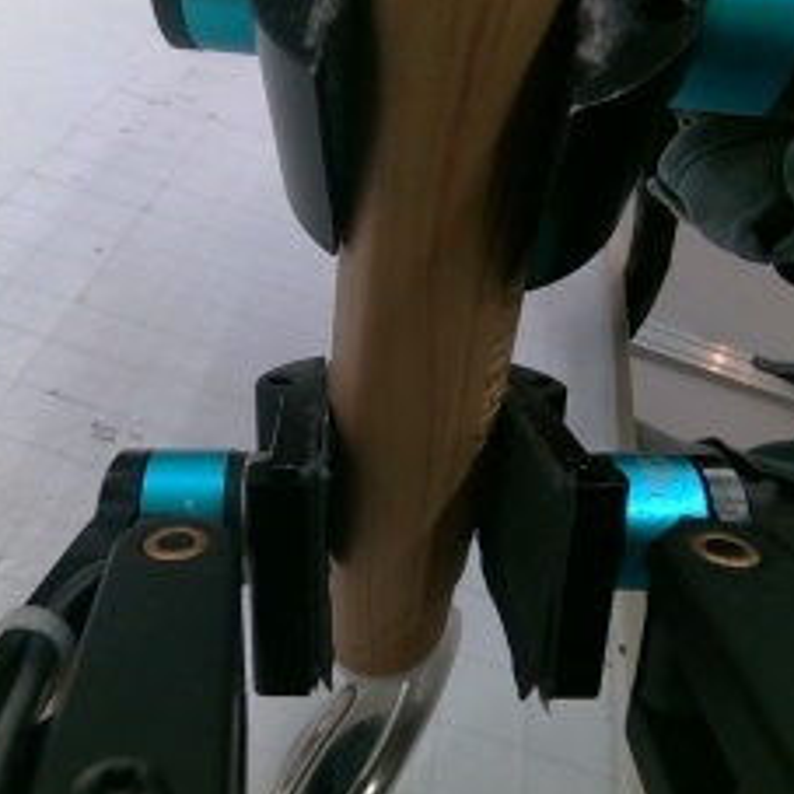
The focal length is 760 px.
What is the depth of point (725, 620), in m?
0.061
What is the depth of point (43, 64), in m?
0.354
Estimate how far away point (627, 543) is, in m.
0.077
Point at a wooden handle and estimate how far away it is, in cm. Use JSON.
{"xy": [428, 295], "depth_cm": 7.7}
